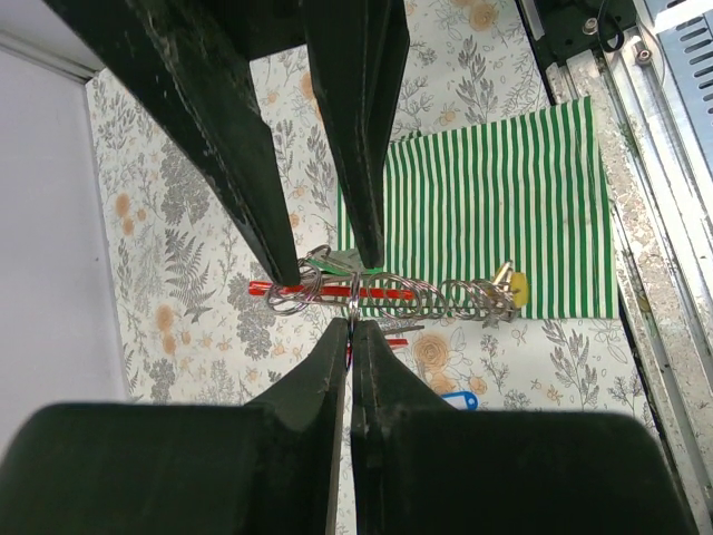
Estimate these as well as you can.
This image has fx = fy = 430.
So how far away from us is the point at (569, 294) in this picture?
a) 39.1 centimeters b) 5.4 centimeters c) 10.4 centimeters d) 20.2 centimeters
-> a
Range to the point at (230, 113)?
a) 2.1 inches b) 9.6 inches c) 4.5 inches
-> c
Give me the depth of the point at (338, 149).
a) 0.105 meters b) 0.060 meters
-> a
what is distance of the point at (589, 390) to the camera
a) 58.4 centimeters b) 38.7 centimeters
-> b
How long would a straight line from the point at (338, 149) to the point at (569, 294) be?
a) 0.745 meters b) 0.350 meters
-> b
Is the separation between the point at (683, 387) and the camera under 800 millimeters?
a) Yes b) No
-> a
